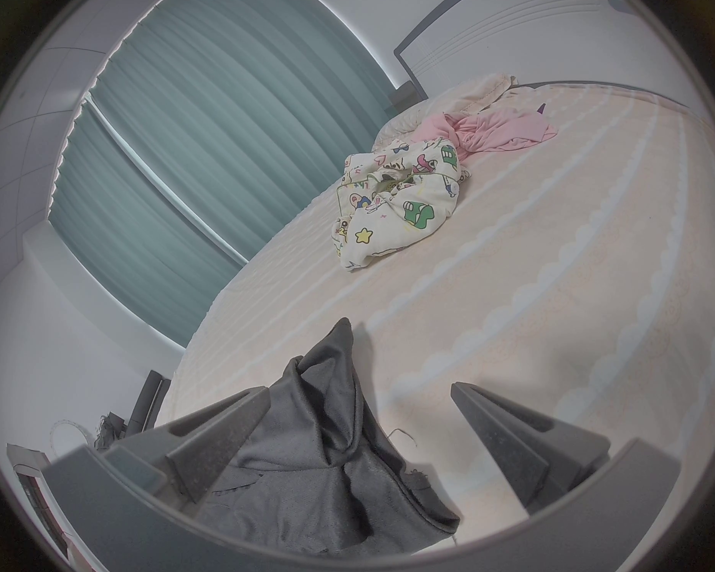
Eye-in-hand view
> Can you estimate how far the point at (224, 236) is from the point at (459, 460)? I need it in cm. Number only.
183.2
> In terms of depth, which comes first from the camera: the point at (459, 460) or the point at (372, 442)?
point at (459, 460)
> The point at (388, 161) or the point at (334, 211): which one is farther away from the camera?
point at (334, 211)
> What is the distance between the camera and the point at (402, 393)? I need it in cm. Number only.
13.7
